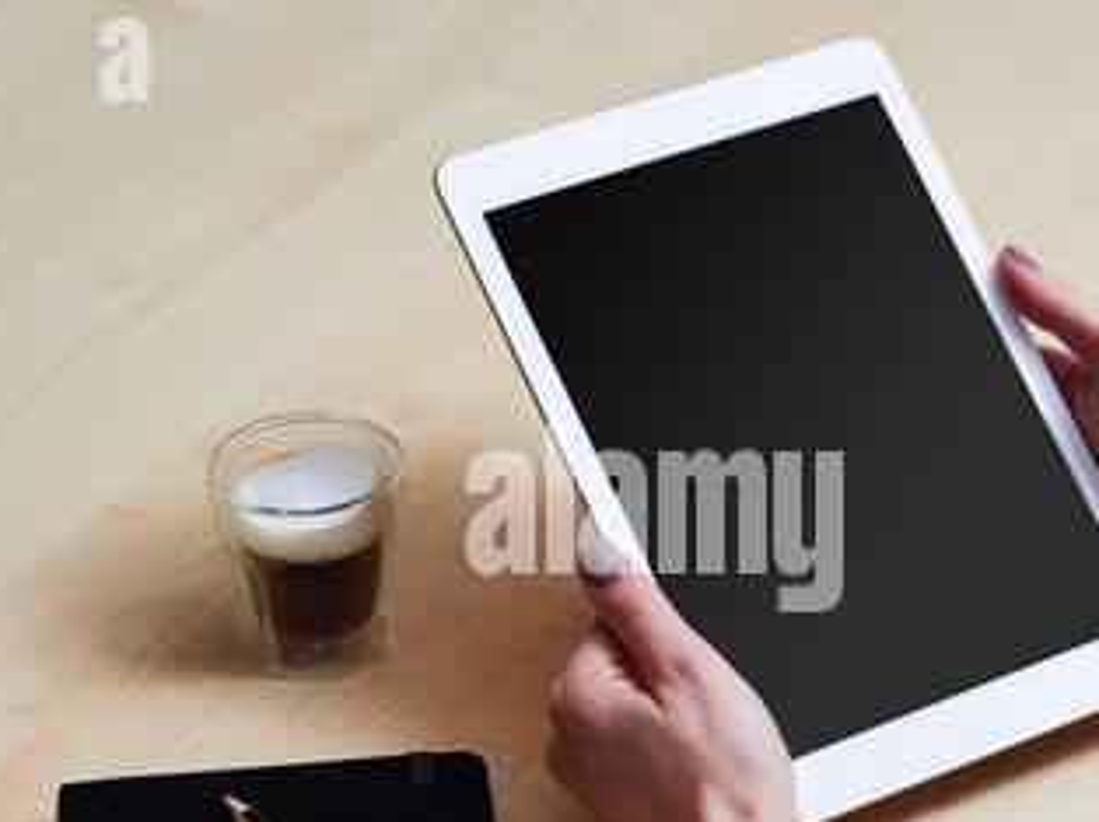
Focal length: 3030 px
Question: The glass of coffee near (309, 536): how long in cm?
Answer: 8.0 cm.

Question: Tell me how wide the tablet near (824, 404) is. (in cm)
Answer: 13.7 cm.

Question: how big is the tablet near (824, 404) lengthwise
(in cm)
Answer: 23.0 cm.

